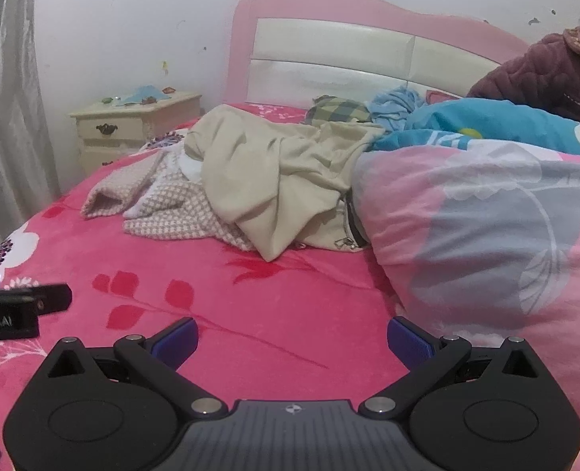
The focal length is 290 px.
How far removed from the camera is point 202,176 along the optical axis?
17.80 inches

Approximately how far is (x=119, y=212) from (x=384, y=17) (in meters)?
1.080

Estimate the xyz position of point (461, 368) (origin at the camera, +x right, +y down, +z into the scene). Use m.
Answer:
(0.052, 0.040, 0.074)

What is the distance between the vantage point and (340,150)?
57.1cm

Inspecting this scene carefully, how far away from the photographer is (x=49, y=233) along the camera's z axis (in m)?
0.424

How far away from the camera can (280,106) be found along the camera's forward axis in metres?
1.128

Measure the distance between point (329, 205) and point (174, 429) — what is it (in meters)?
0.430

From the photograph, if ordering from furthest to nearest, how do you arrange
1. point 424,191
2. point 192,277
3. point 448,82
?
point 448,82 → point 192,277 → point 424,191

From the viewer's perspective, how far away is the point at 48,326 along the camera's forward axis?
0.277 meters

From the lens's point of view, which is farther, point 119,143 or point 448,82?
point 119,143

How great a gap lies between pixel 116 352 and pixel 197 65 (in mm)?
1466

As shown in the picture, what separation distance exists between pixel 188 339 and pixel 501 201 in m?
0.251

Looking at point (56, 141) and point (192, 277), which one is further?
point (56, 141)

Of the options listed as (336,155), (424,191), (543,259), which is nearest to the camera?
(543,259)

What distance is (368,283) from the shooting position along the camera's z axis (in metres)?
0.389

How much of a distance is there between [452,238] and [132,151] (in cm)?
122.1

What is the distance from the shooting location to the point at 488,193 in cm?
22.2

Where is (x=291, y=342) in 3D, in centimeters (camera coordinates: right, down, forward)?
(0.2, 11.5, 31.0)

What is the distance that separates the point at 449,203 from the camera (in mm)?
256

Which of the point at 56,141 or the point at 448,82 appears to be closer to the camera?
the point at 448,82

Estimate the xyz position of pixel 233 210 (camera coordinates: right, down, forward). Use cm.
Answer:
(-7.8, -3.5, 41.1)

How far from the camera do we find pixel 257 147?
47.7cm

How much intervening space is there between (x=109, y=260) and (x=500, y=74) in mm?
781
